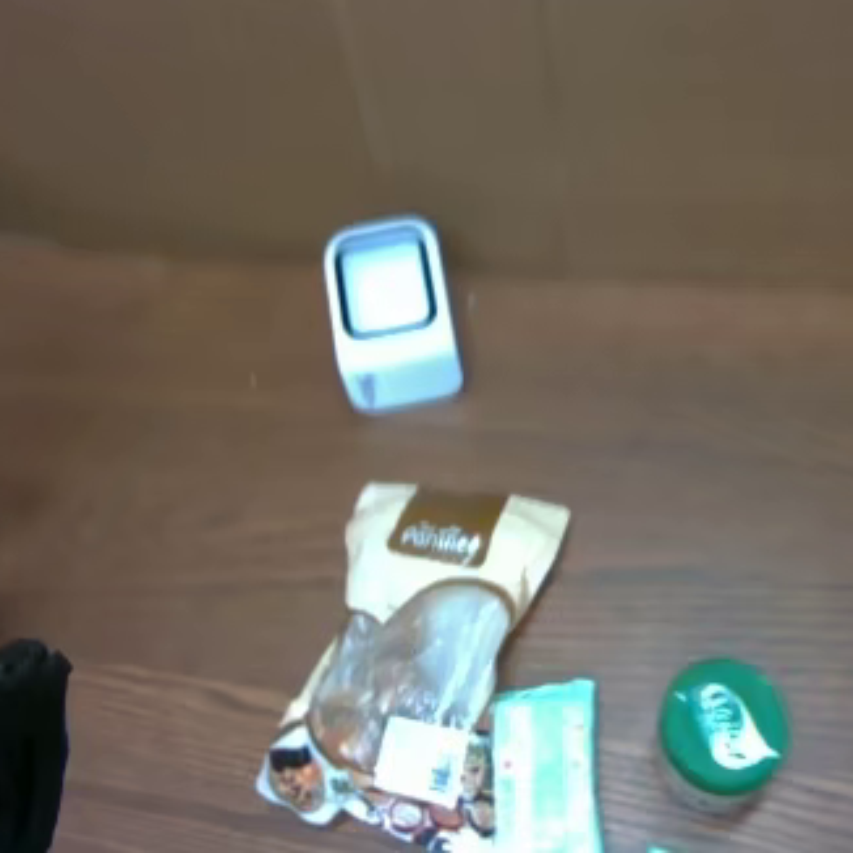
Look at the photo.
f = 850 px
Trimming the picture strip by strip from its bottom, does the green packet @ (540, 718) survive longer than the brown Pantree pouch @ (448, 550)?
A. yes
B. no
-> B.
If a gradient fades the image to black at its top edge, which of the white label @ (419, 765) or the brown Pantree pouch @ (448, 550) would be dimmed more?
A. the white label
B. the brown Pantree pouch
-> B.
